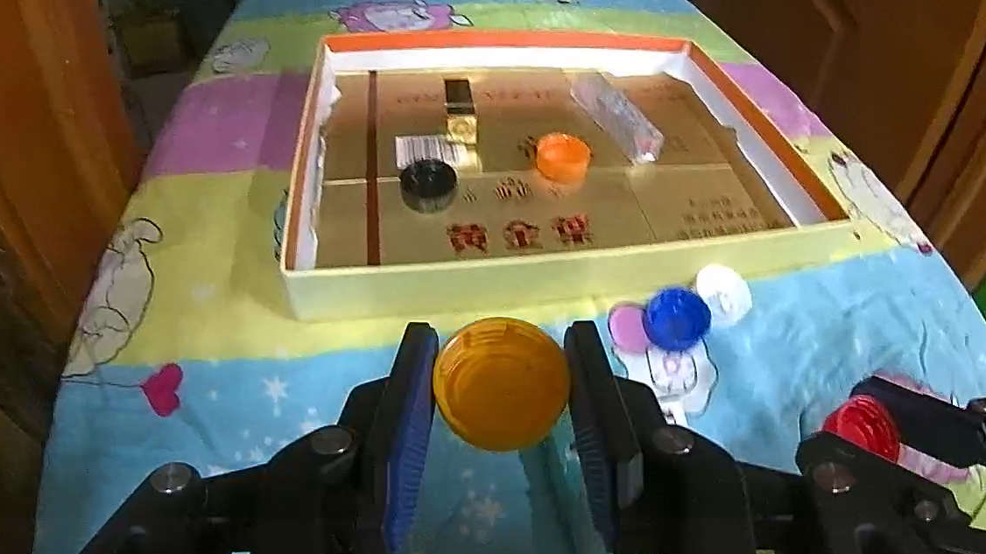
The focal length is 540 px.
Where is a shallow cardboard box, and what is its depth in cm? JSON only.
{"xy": [554, 266], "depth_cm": 22.4}
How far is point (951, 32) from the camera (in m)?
0.450
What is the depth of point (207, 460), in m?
0.164
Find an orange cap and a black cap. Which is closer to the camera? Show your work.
Orange cap: at (563, 157), depth ≈ 30.4 cm
Black cap: at (429, 185), depth ≈ 27.6 cm
Comparison: 27.6 < 30.4
Closer: black cap
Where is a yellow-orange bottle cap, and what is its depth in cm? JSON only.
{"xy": [502, 384], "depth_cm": 11.1}
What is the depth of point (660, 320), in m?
0.229
